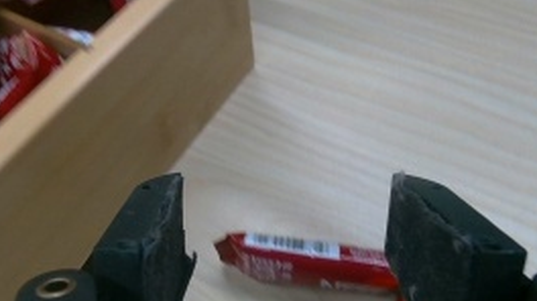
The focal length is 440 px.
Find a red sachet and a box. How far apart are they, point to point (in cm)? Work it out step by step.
Red sachet: pixel (275, 259), depth: about 15.7 cm
Box: pixel (9, 222), depth: about 13.5 cm
Difference across the image: about 8.5 cm
Depth difference = 15.7 - 13.5 = 2.2 cm
Total distance = sqrt(difference across the image^2 + depth difference^2) = sqrt(8.5^2 + 2.2^2) = 8.8 cm
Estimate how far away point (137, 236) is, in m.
0.073
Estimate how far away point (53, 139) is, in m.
0.137
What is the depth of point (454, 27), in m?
0.242
